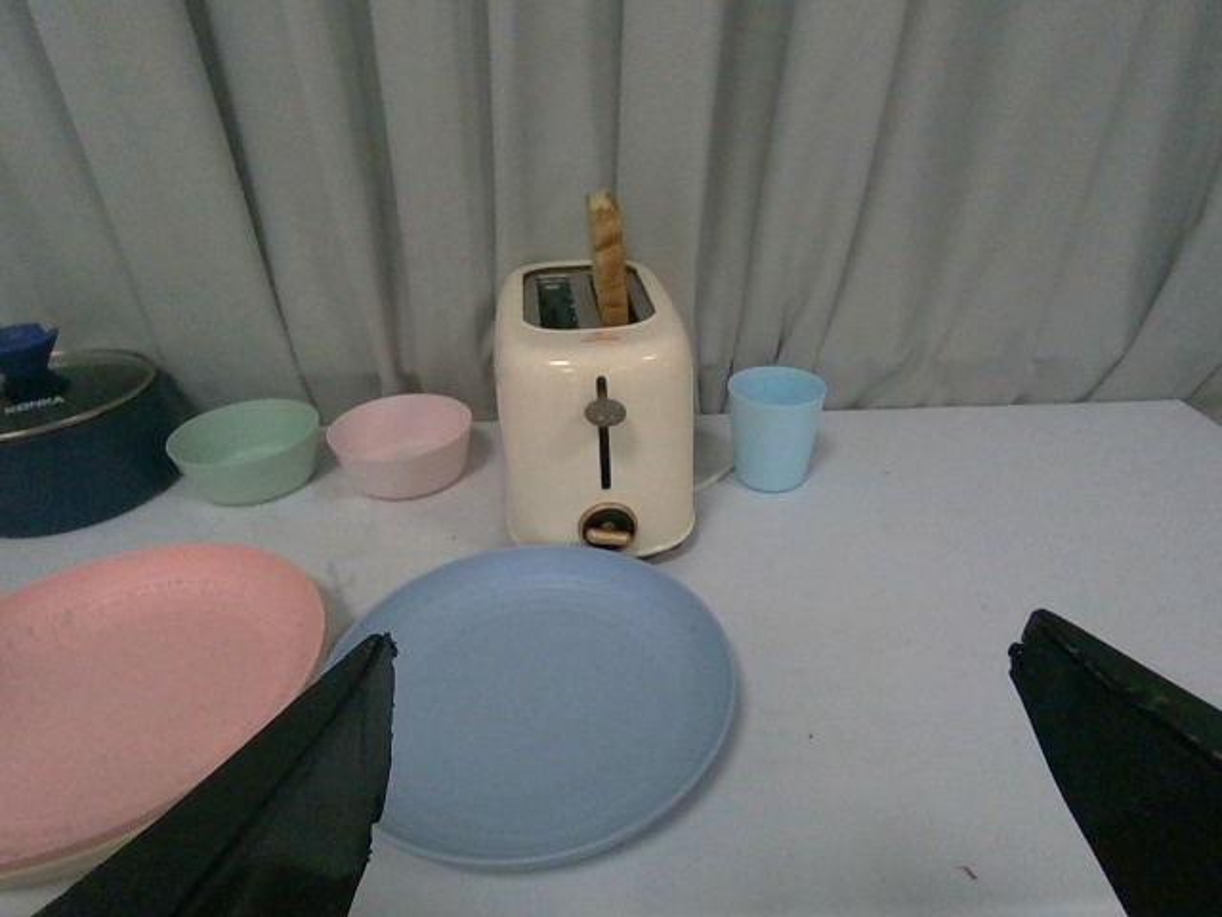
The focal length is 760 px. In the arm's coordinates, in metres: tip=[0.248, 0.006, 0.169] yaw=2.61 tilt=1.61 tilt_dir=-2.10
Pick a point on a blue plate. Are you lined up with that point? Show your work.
Blue plate: pixel (545, 698)
Going straight down, the gripper lands: below the image
Offset right in the image ≈ -0.054 m
Offset up in the image ≈ 0.243 m
Image right, in the arm's axes = (cos(yaw), sin(yaw)) = (cos(2.61), sin(2.61)) = (-0.862, 0.507)
Image up, in the arm's axes = (-sin(yaw), cos(yaw)) = (-0.507, -0.862)
Move = offset right × image right + offset up × image up = -0.054 × (-0.862, 0.507) + 0.243 × (-0.507, -0.862) = (-0.077, -0.237) m
Goal = tip + move = (0.248, 0.006) + (-0.077, -0.237) = (0.171, -0.231) m
Length of the move = √((-0.077)² + (-0.237)²) = 0.249 m
Lined up (within 0.02 m)? 0.249 ≥ 0.02, so no
